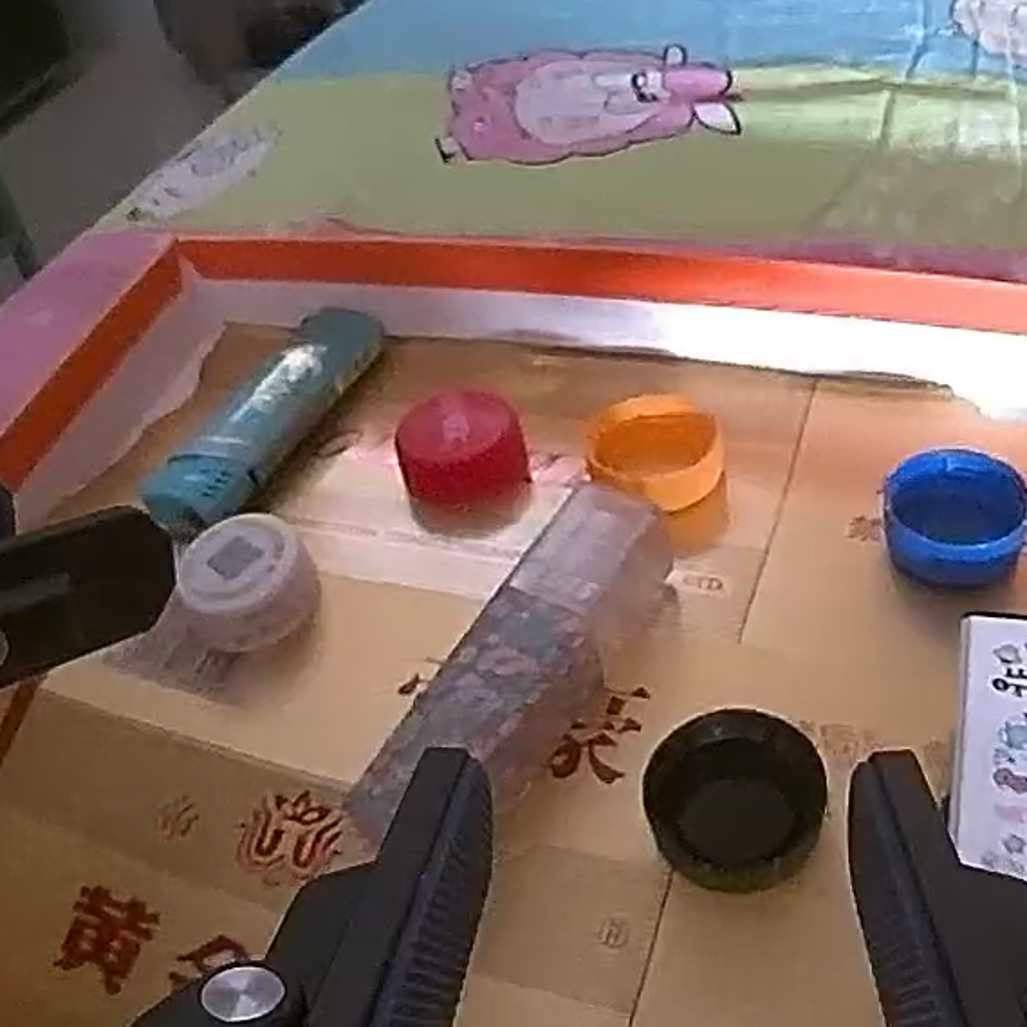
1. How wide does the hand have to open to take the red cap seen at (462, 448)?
2.9 cm
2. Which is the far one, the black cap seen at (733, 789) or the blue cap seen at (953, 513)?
The blue cap
